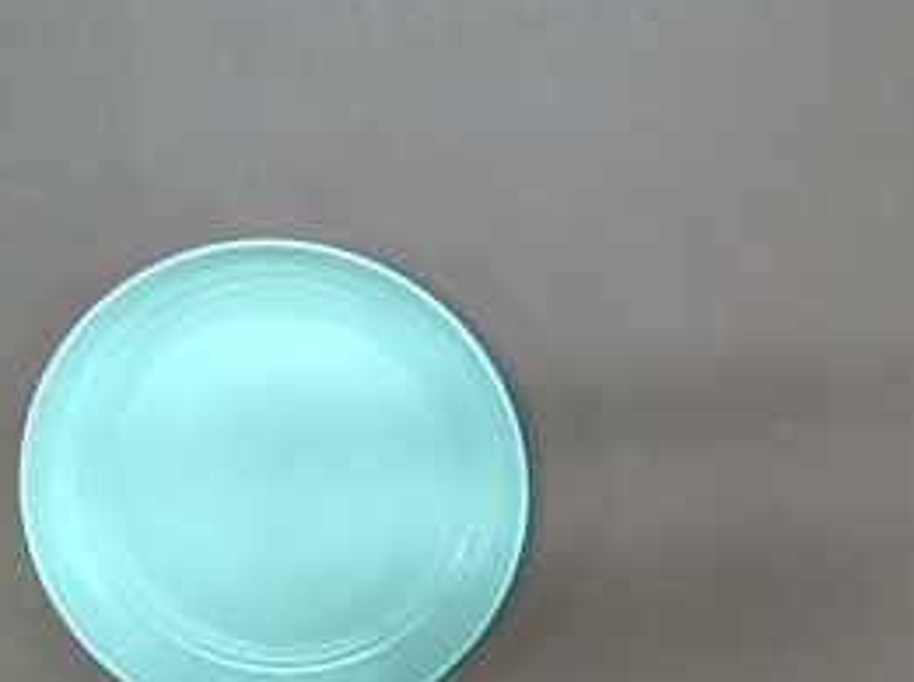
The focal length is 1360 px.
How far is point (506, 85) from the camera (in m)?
0.53
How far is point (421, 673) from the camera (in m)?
0.55
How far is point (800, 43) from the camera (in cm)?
52.6
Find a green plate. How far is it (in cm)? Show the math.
Pixel: (274, 484)
Edges: (19, 486), (530, 486)
Apparent size = 530 − 19 = 511 px
Real size ≈ 20.0 cm
Distance = focal length × real size / apparent size = 1360 × 20.0 / 511 = 53.2 cm
